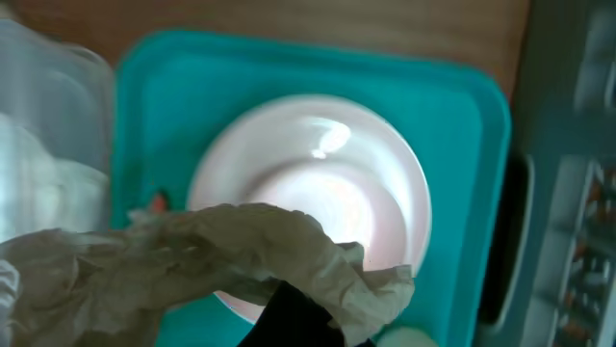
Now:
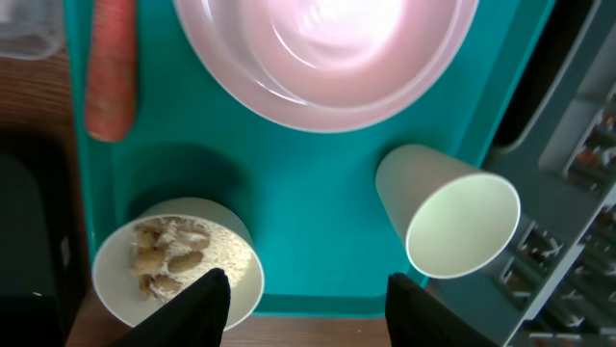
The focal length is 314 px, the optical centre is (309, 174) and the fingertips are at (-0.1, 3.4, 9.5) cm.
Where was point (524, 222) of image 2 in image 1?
out of view
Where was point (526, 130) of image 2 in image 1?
[504, 310]
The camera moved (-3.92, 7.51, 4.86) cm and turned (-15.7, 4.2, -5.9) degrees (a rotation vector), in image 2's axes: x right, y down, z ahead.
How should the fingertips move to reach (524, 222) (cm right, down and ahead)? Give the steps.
Match in image 1: out of view, so can't triangulate
Estimated depth ≈ 22.7 cm
Right of the camera ≈ 15.8 cm
Down from the camera ≈ 3.5 cm
Offset = (right, down, depth) - fingertips = (15.8, 3.5, 22.7) - (-0.1, 3.4, 9.5) = (15.9, 0.1, 13.2) cm
Would the fingertips close on that exact spot? no
